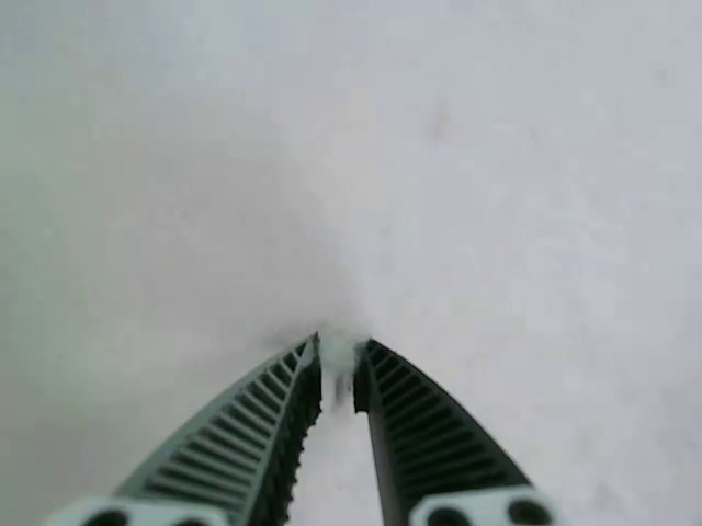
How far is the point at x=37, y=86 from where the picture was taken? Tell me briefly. Roughly 11.6 centimeters from the viewpoint.
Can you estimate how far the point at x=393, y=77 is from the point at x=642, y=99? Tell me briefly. Around 5.8 centimeters, point to point.
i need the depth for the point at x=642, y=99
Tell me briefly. Maybe 11.4 centimeters.
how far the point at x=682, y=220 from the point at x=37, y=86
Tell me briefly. Roughly 15.7 centimeters.
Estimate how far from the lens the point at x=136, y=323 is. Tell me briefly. Somewhere near 12.9 centimeters.
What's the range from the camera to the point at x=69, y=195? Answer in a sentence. It's 12.2 centimeters away.
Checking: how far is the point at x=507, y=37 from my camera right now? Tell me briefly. About 11.1 centimeters from the camera.
